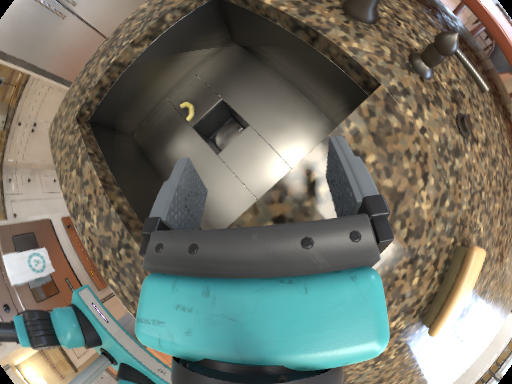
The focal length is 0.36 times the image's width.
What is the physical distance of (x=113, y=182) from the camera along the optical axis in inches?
8.97

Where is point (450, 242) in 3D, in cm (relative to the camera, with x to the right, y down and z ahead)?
(27.1, 7.0, 15.0)

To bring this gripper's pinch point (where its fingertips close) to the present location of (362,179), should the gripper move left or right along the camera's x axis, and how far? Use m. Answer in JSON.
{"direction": "right", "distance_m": 0.049}

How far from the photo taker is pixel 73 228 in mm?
973

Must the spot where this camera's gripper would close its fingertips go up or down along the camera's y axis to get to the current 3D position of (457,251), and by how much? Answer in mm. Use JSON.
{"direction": "down", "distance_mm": 103}

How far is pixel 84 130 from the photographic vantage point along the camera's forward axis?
220 mm

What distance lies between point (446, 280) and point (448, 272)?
1.2 cm

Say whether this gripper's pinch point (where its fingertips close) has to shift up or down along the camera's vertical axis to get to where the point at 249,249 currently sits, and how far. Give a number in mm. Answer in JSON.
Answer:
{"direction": "down", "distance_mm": 39}

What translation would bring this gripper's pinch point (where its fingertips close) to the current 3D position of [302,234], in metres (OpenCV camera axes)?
(0.013, 0.033, -0.067)

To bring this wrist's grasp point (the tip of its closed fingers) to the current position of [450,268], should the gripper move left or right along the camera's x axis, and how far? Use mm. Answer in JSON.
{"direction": "right", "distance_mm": 276}

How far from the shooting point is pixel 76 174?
209 mm

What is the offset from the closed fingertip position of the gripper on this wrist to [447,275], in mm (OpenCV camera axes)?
(273, 139, 15)

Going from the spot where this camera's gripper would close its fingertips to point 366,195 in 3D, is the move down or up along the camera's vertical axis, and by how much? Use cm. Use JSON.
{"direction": "down", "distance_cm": 2.0}

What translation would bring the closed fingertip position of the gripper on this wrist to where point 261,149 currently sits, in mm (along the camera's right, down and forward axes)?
(8, -65, 229)

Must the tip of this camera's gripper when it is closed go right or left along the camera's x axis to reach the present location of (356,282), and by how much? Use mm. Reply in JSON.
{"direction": "right", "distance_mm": 28}

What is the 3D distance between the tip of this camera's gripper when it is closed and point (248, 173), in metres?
0.234

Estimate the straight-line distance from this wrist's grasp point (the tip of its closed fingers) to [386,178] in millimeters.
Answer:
137

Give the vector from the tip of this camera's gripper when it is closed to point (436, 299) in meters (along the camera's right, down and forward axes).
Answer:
(0.263, 0.176, 0.016)

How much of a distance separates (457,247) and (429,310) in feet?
0.336
